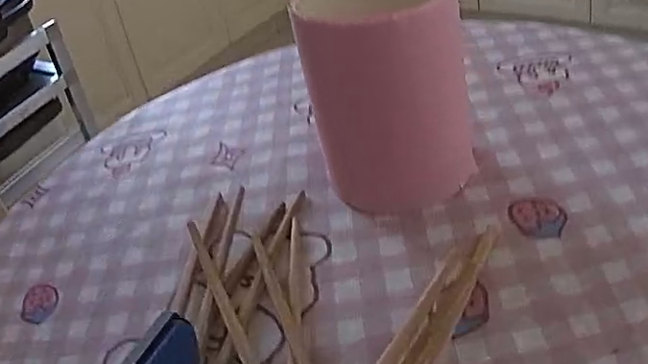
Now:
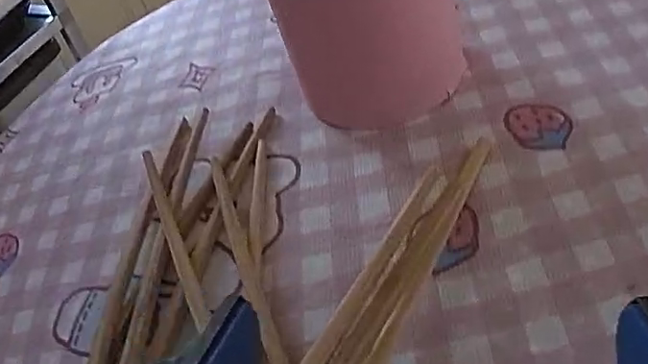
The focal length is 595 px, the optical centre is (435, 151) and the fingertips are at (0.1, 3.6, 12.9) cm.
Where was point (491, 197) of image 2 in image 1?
[499, 276]
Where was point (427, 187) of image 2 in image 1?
[450, 265]
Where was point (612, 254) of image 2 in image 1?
[599, 324]
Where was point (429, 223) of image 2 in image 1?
[451, 295]
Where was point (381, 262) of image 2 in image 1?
[413, 326]
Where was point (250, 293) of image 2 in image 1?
[294, 350]
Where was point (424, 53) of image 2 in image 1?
[443, 152]
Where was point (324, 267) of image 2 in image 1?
[357, 330]
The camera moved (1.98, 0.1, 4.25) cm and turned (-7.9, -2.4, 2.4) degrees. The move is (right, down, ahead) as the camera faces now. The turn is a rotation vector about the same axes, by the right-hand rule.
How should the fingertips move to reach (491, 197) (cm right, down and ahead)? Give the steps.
Match in image 1: (499, 276)
Lens distortion: small
Corrected for the turn = (499, 276) rotated by (7.9, 2.4, -2.4) degrees = (526, 189)
Parallax in x = 526 − 491 = 35 px
Pixels from centre = 526 − 435 = 91 px
Depth = (focal length × move right − pixels from centre × move ahead) / parallax = (595 × 1.98 − 91 × 4.25) / 35 = (1178.1 − 386.75) / 35 = 791.35 / 35 = 22.6 cm
Right of the camera = (x − centre x) × depth / focal length = (491 − 435) × 22.6 / 595 = 2.1 cm
Down from the camera = (y − centre y) × depth / focal length = (197 − 151) × 22.6 / 595 = 1.7 cm
Offset = (right, down, depth) − fingertips = (2.1, 1.7, 22.6) − (0.1, 3.6, 12.9) = (2.0, -1.9, 9.7) cm
Between the fingers? no
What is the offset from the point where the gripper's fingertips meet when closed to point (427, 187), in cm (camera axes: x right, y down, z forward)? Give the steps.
Match in image 1: (450, 265)
Lens distortion: small
Corrected for the turn = (450, 265) rotated by (7.9, 2.4, -2.4) degrees = (478, 181)
Parallax in x = 478 − 427 = 51 px
Pixels from centre = 478 − 435 = 43 px
Depth = (focal length × move right − pixels from centre × move ahead) / parallax = (595 × 1.98 − 43 × 4.25) / 51 = (1178.1 − 182.75) / 51 = 995.35 / 51 = 19.5 cm
Right of the camera = (x − centre x) × depth / focal length = (427 − 435) × 19.5 / 595 = -0.3 cm
Down from the camera = (y − centre y) × depth / focal length = (187 − 151) × 19.5 / 595 = 1.2 cm
Offset = (right, down, depth) − fingertips = (-0.3, 1.2, 19.5) − (0.1, 3.6, 12.9) = (-0.4, -2.4, 6.6) cm
Between the fingers? no
